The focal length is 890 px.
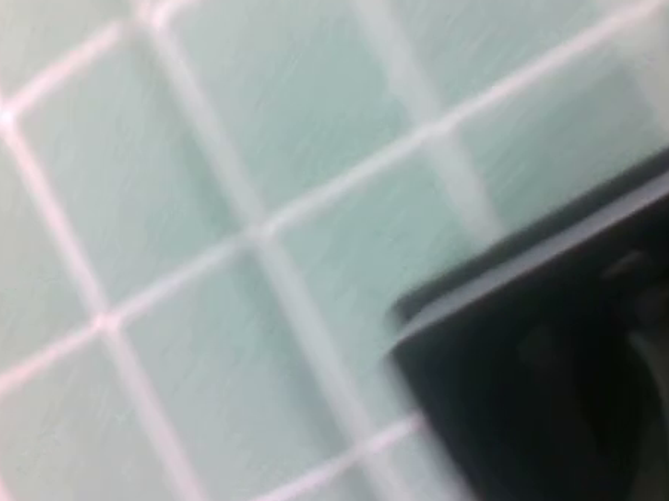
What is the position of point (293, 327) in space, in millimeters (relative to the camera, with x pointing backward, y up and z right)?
(-183, -16, -8)

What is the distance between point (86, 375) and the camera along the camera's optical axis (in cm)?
19.2

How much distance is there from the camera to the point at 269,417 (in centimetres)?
18.5

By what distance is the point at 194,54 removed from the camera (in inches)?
7.11

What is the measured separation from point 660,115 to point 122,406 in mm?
123

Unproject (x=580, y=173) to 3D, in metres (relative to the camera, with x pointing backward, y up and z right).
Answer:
(-0.169, 0.015, 0.047)

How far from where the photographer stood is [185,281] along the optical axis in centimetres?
18.6

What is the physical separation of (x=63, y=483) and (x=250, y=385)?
4.7cm

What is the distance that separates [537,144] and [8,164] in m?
0.11

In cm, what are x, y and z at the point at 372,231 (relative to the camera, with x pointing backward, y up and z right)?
(-17.8, 0.4, 0.8)

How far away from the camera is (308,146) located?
0.18m

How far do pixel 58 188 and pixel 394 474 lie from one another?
3.61 inches

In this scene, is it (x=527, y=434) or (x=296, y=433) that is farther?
(x=296, y=433)

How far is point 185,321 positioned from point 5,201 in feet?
0.15

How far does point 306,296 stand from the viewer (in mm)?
182

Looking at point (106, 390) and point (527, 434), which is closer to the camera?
point (527, 434)

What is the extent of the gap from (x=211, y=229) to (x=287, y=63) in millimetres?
37

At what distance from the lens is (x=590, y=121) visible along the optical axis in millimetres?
168

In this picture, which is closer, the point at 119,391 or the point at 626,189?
the point at 626,189

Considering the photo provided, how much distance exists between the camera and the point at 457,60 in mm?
171

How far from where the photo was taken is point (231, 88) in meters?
0.18
